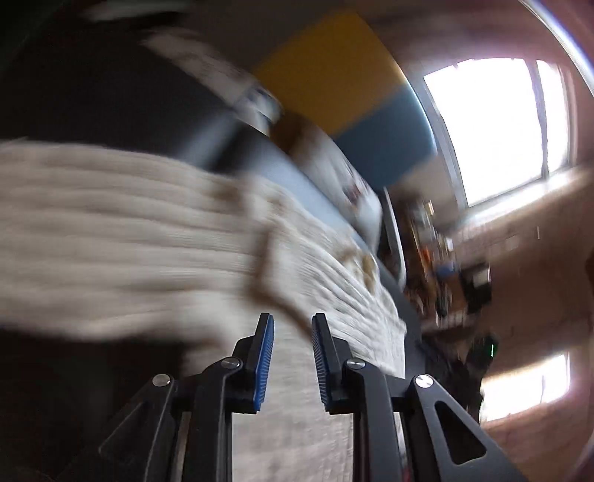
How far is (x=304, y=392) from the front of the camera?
182mm

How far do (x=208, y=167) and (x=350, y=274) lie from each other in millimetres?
228

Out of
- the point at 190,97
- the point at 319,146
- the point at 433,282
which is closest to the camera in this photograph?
the point at 190,97

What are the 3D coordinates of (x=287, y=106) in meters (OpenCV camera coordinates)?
(-0.015, -0.517, 0.649)

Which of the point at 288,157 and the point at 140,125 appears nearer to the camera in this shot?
the point at 140,125

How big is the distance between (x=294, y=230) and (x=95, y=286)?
0.616 feet

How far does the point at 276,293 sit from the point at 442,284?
202.4 cm

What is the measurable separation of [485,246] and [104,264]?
79.54 inches

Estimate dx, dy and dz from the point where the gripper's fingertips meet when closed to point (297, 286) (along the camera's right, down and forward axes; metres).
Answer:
(0.006, -0.010, 0.081)

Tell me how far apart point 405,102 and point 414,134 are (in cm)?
14.9

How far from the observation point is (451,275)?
5.970 ft

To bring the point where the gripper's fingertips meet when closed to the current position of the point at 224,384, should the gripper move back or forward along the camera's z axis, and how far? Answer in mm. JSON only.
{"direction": "back", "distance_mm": 65}

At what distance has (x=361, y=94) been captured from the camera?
2.035 ft

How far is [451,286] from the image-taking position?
6.183 feet

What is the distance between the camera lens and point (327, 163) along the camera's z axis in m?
0.661

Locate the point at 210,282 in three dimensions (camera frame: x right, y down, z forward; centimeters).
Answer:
(-5.7, 1.6, 15.5)

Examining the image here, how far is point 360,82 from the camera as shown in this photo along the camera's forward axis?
586 millimetres

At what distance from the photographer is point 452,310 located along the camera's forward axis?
1818mm

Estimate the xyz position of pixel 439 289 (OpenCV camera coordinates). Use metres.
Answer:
(1.219, 0.252, 1.609)

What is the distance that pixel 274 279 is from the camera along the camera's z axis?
18.7cm

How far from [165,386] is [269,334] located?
0.056m

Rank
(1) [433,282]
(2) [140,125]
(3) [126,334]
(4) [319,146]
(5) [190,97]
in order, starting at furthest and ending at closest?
(1) [433,282] → (4) [319,146] → (5) [190,97] → (2) [140,125] → (3) [126,334]

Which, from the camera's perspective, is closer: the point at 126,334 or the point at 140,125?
the point at 126,334

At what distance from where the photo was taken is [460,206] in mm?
1366

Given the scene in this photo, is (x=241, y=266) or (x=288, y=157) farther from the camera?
(x=288, y=157)

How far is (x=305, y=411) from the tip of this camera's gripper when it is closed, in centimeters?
11.3

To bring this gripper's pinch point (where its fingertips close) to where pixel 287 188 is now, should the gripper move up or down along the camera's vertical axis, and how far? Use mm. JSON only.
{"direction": "up", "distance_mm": 132}
